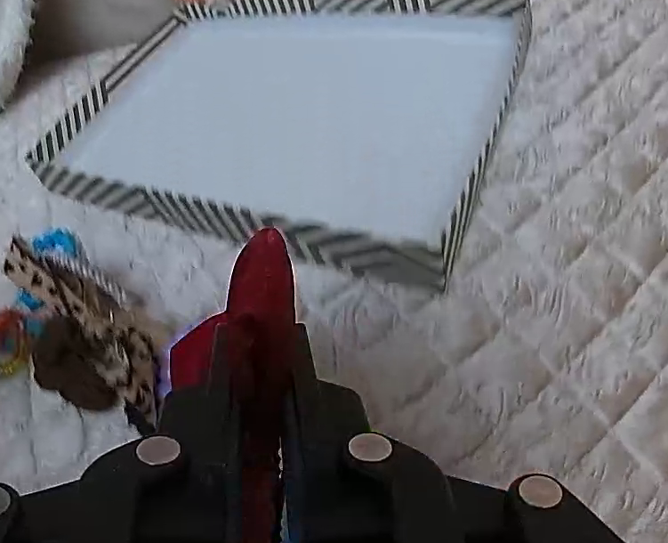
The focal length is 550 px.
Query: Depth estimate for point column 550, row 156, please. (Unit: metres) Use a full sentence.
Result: The range from the camera to point column 550, row 156 is 0.290 m.
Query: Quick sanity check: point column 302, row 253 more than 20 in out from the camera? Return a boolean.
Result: False
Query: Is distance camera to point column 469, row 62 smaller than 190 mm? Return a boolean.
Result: False
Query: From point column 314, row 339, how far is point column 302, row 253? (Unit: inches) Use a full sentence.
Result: Point column 302, row 253 lies at a distance from point column 314, row 339 of about 1.8 in.
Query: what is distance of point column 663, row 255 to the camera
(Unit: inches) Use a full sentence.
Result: Point column 663, row 255 has a depth from the camera of 9.1 in.
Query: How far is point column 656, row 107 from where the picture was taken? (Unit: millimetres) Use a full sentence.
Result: The distance from the camera to point column 656, row 107 is 285 mm.
